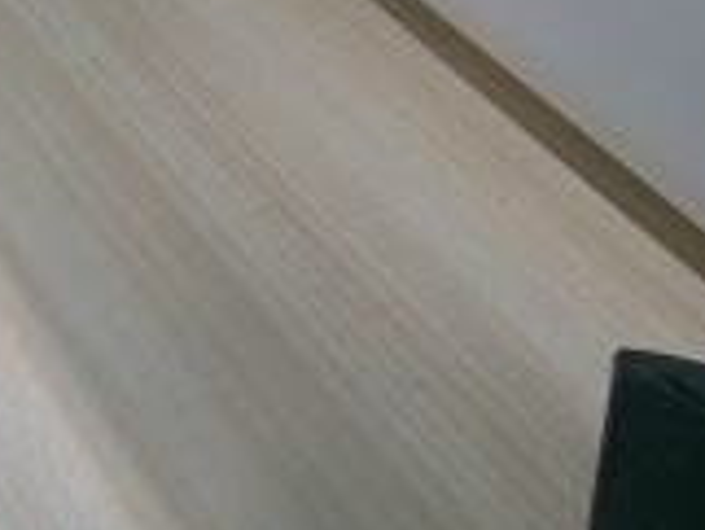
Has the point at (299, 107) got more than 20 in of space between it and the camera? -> nope
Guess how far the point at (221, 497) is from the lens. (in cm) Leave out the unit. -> 13.5
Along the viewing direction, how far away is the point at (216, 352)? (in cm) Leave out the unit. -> 14.9
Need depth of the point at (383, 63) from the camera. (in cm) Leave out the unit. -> 18.8
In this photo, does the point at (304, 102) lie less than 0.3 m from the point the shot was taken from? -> yep
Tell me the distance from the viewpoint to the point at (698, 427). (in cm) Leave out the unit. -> 7.7
